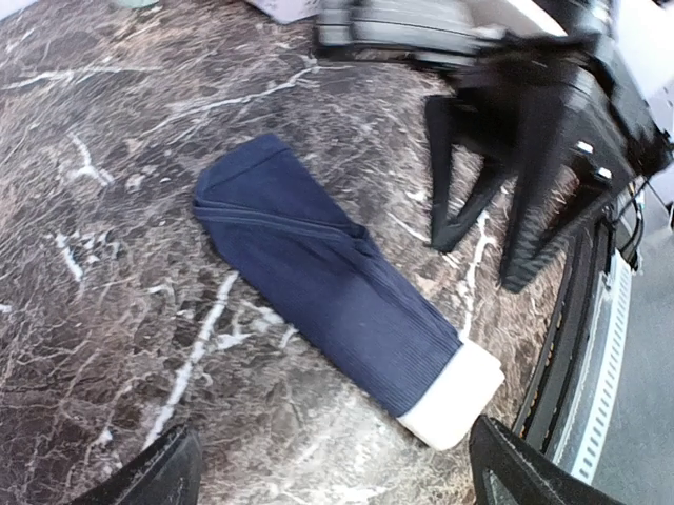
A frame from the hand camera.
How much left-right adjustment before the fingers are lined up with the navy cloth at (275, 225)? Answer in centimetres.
left by 3.7
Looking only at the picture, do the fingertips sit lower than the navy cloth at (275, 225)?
yes
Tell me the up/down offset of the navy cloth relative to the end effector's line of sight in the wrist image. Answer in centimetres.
up by 1.0
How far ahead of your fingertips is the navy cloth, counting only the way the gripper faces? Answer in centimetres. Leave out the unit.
15.5
